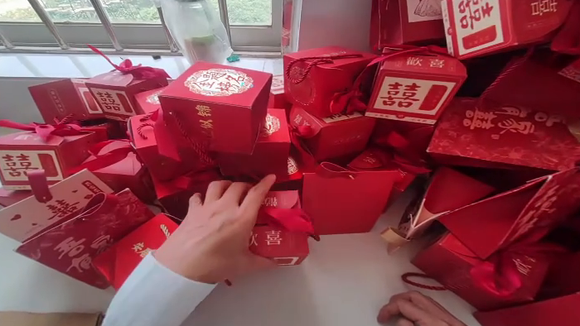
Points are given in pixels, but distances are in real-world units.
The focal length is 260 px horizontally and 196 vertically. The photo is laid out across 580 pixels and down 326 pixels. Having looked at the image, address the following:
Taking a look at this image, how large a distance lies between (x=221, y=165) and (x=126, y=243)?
159 mm

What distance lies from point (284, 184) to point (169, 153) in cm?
17.7

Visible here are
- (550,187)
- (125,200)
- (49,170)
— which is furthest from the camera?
(49,170)

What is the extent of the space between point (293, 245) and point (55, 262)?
0.244 metres

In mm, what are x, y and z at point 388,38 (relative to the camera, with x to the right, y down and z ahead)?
(140, -238, 368)

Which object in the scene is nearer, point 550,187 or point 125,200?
point 550,187

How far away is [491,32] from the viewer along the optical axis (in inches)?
9.59

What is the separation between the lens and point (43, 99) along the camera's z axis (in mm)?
427

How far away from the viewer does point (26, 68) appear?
0.610 metres

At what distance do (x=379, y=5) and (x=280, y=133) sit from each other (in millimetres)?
272

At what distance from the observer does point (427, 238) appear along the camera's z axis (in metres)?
0.402

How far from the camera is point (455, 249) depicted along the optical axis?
31.5cm

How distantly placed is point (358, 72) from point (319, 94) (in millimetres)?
61

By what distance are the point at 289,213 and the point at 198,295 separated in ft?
0.364

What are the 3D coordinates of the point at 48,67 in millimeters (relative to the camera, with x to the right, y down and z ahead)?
(-612, -322, 614)

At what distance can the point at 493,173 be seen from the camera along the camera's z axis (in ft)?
1.381

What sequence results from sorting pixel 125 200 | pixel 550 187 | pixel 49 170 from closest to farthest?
pixel 550 187
pixel 125 200
pixel 49 170

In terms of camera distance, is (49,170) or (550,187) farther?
(49,170)

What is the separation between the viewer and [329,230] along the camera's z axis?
1.153 ft

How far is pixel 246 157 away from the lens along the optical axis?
34.4 cm

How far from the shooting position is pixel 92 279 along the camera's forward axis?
302mm

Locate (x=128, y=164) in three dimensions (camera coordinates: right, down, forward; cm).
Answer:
(-23.9, 0.2, 37.7)
